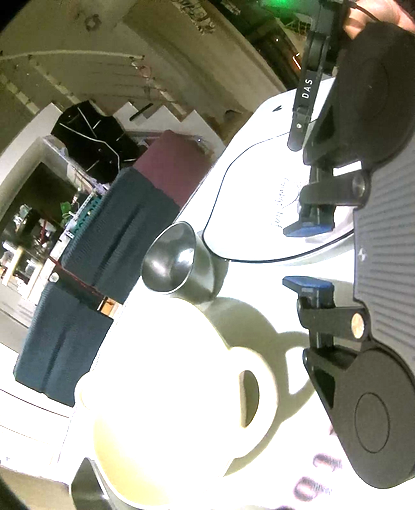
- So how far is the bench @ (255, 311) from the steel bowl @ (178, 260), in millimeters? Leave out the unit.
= 138
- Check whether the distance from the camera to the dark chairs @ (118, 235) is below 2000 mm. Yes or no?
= yes
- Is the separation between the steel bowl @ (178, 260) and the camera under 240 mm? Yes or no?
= no
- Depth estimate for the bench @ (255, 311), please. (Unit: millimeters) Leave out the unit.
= 206
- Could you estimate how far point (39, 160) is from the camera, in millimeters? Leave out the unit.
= 1411
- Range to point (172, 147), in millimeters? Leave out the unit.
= 1669
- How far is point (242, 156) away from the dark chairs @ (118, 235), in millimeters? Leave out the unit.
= 526
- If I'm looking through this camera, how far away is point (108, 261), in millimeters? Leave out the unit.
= 648
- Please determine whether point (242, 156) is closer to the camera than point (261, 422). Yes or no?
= no
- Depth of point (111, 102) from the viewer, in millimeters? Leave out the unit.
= 1435
